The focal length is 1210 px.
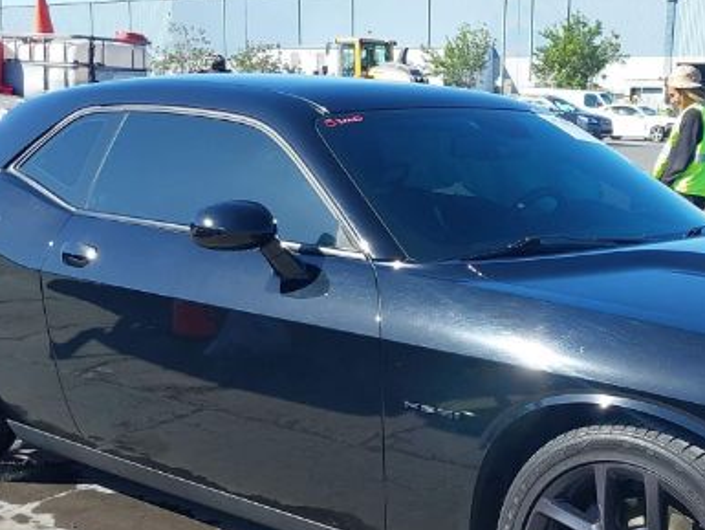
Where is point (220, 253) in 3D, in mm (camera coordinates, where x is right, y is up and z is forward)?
(-379, 29, 3597)

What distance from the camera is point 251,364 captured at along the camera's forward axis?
3425mm

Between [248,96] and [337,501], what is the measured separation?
52.1 inches

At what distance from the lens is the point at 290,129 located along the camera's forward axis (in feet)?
11.9

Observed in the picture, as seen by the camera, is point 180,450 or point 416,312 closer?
point 416,312

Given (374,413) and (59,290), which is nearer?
(374,413)

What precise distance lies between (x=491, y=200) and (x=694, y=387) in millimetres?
1182

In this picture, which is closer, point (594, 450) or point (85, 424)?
point (594, 450)

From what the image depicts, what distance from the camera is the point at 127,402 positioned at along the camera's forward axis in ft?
12.6

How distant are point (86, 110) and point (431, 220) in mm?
1524

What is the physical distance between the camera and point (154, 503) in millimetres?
4420

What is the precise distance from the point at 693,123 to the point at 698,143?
13cm

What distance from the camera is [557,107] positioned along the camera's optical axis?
4177cm

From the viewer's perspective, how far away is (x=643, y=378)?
265 cm

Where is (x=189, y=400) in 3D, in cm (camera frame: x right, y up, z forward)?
(-48, -40, 363)

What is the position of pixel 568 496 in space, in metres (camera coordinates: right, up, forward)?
(0.51, -0.54, 2.79)

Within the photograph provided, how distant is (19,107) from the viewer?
188 inches

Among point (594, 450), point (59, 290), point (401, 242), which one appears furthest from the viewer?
point (59, 290)

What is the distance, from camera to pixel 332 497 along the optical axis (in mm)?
3304

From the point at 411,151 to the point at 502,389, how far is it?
103 cm

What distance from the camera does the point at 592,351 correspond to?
2754 mm

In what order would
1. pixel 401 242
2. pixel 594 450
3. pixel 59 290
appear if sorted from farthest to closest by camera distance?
pixel 59 290, pixel 401 242, pixel 594 450

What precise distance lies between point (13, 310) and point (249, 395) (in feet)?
3.89
